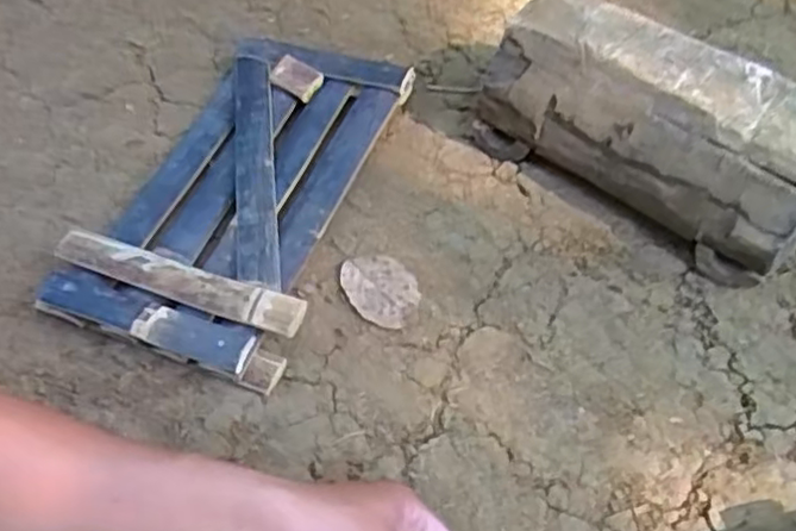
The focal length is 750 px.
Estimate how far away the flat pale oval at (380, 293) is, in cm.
63.5
